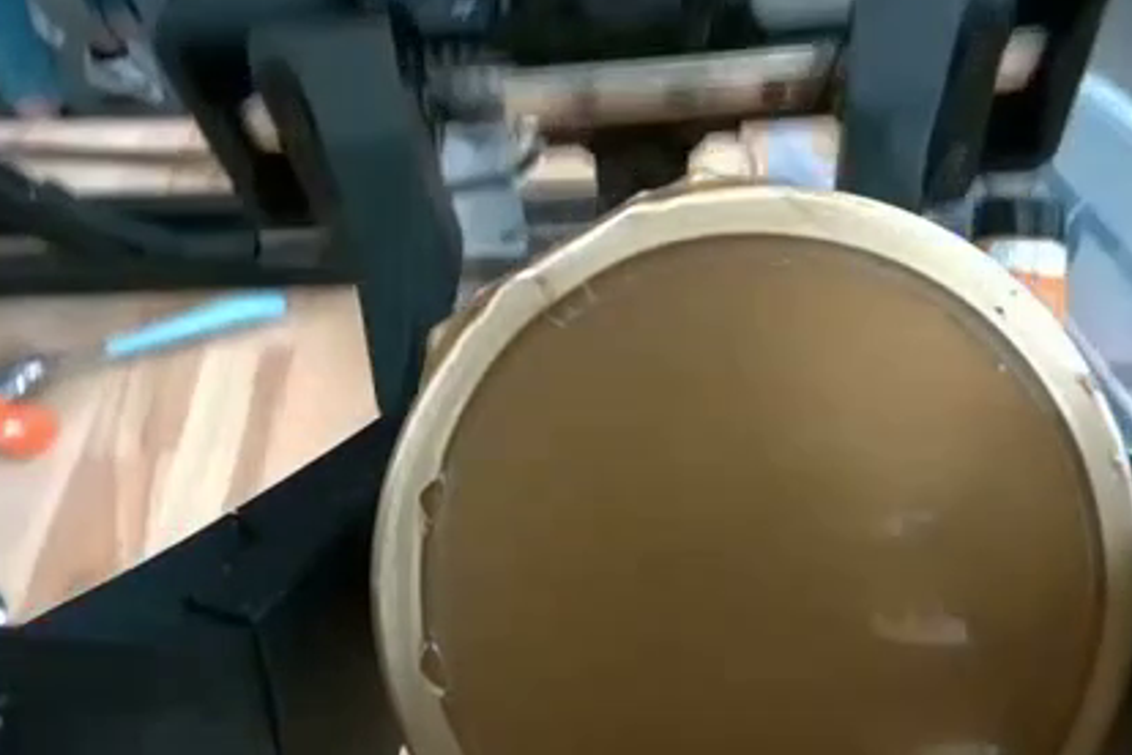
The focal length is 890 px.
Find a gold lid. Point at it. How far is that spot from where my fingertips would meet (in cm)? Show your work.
Where the fingertips would meet: at (718, 439), depth ≈ 10.9 cm
Gold lid: at (761, 523), depth ≈ 6.8 cm
Ahead = object depth - fingertip depth = 6.8 - 10.9 = -4.1 cm
Right of the fingertips ≈ -0.1 cm
Down from the fingertips ≈ 0.0 cm
Distance = sqrt(ahead^2 + right^2 + down^2) = sqrt((-4.1)^2 + (-0.1)^2 + 0.0^2) = 4.1 cm
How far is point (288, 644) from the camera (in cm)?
6.2
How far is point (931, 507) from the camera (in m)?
0.068
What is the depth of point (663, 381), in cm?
6.8
